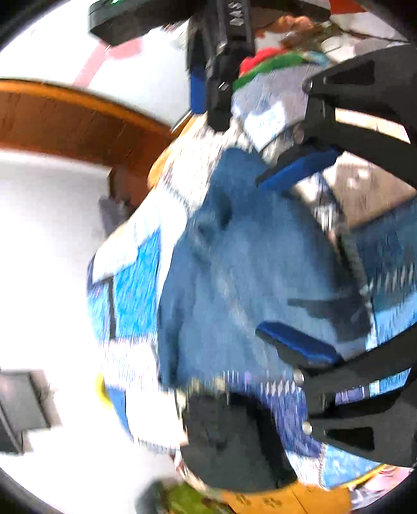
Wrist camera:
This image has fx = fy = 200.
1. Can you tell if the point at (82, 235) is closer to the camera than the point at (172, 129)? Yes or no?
no
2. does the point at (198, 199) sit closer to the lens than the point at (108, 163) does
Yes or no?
yes
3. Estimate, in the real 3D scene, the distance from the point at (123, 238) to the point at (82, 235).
approximately 113.9 cm
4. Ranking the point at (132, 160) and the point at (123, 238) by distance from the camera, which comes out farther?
the point at (132, 160)
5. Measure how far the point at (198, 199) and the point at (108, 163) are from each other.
approximately 202.0 cm
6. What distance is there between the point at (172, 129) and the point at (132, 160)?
approximately 79.1 cm
